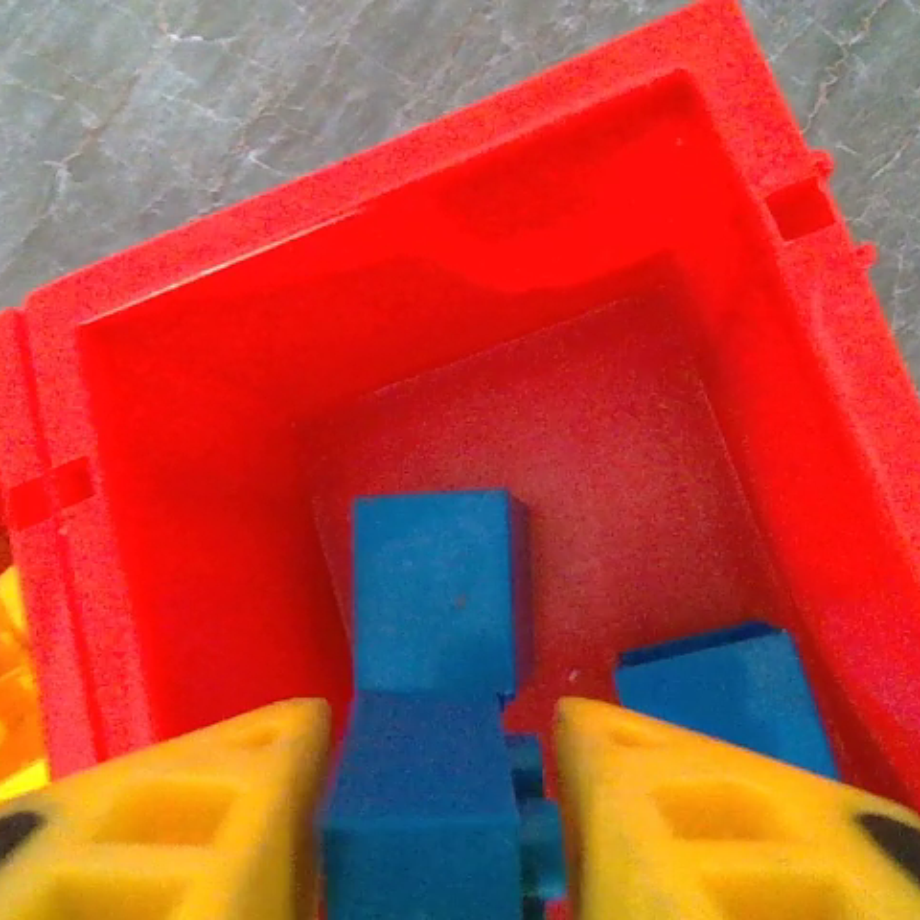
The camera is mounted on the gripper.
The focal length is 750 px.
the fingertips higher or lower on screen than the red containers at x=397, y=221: lower
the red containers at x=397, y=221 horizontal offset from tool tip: 0.7 cm to the left
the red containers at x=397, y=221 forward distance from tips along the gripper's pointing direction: 5.3 cm
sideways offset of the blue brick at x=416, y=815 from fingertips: 0.3 cm to the left
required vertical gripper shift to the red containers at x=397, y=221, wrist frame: 5.4 cm up
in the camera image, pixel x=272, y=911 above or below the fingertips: below
